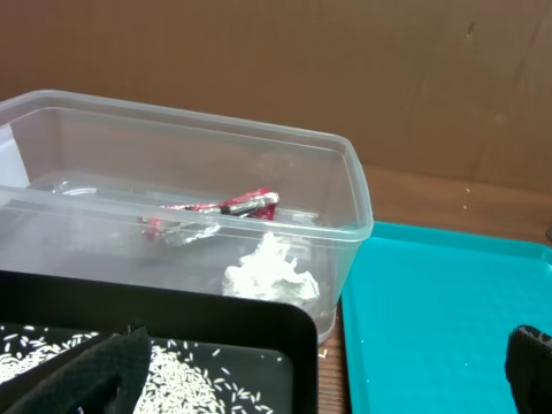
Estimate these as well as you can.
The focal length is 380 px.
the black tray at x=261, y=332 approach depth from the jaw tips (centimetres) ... 13.5
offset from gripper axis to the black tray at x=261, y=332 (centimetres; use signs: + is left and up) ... 5.0, -13.1
